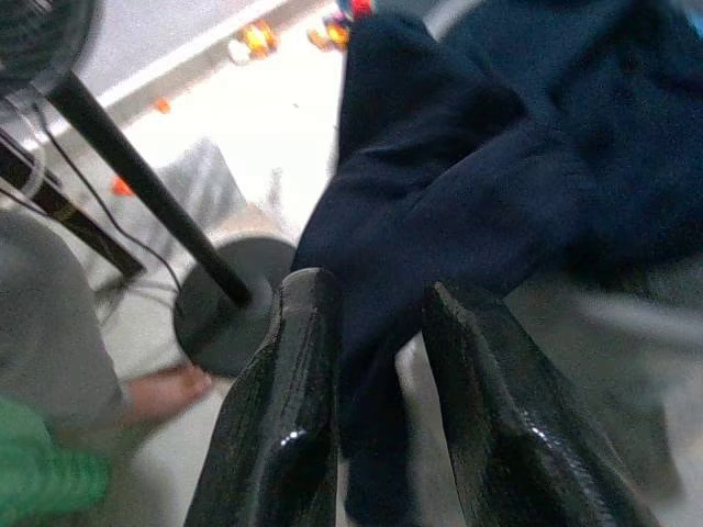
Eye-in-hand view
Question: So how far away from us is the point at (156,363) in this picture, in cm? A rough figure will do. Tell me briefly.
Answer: The point at (156,363) sits about 83 cm away.

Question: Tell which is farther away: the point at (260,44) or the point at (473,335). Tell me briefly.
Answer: Probably the point at (260,44).

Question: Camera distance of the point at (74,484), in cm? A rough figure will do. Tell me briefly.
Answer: About 66 cm.

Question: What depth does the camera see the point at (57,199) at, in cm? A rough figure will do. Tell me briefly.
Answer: It's about 73 cm away.

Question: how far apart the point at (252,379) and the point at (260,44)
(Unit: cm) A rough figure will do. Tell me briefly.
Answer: The distance is about 130 cm.

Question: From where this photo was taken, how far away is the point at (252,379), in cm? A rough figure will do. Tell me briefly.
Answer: 7 cm, roughly.

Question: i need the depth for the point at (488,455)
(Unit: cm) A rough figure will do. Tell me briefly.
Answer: About 6 cm from the camera.

